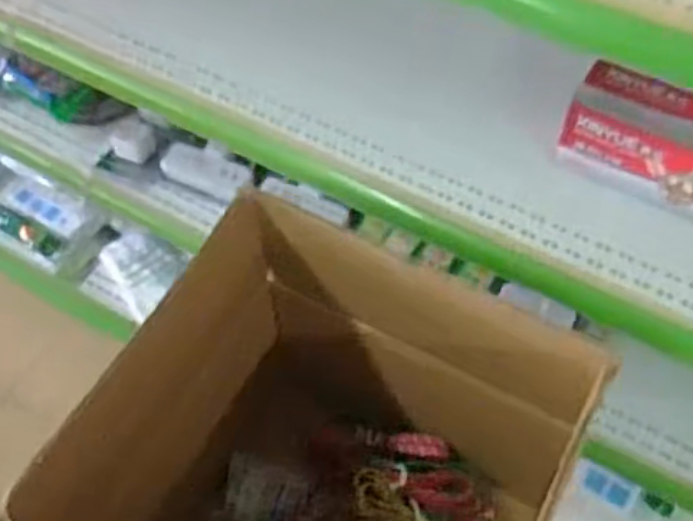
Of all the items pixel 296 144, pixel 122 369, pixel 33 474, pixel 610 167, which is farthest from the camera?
pixel 296 144

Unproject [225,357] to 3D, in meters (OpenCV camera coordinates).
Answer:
(-0.152, 0.121, 1.015)

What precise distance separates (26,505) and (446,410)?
0.531 meters

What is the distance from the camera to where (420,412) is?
3.461 feet

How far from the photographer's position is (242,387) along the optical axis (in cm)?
110.5

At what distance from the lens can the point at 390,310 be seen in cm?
99.8

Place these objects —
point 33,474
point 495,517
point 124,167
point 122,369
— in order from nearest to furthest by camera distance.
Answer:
point 33,474, point 122,369, point 495,517, point 124,167

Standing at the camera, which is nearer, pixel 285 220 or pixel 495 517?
pixel 285 220

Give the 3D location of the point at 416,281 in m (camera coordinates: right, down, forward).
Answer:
(0.085, 0.026, 0.990)

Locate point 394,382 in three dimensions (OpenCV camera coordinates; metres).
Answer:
(0.063, 0.158, 1.050)

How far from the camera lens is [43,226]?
174.0 cm

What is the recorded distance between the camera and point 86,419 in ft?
2.388

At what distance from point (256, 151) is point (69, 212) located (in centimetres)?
89.1

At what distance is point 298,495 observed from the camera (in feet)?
3.609

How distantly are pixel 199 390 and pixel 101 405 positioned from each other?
261mm

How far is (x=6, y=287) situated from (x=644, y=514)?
1320 millimetres

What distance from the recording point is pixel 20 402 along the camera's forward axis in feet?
5.405

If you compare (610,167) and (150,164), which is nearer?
(610,167)

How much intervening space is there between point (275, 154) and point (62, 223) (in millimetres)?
929

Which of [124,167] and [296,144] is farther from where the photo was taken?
[124,167]

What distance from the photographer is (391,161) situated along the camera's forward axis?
36.34 inches

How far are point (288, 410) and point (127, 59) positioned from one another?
0.517 meters

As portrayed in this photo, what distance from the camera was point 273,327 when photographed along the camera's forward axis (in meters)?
1.094
